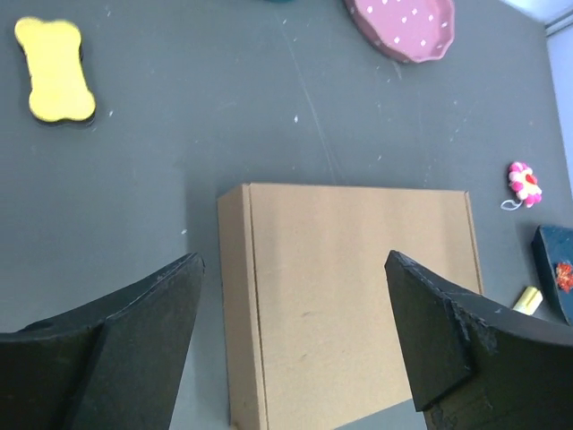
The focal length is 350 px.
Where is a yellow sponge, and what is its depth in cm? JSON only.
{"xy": [60, 96], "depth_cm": 23.6}
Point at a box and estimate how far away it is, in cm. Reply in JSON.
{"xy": [315, 363], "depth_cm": 25.3}
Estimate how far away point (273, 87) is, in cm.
34.5
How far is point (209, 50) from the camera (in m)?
0.317
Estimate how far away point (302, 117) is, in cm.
35.7
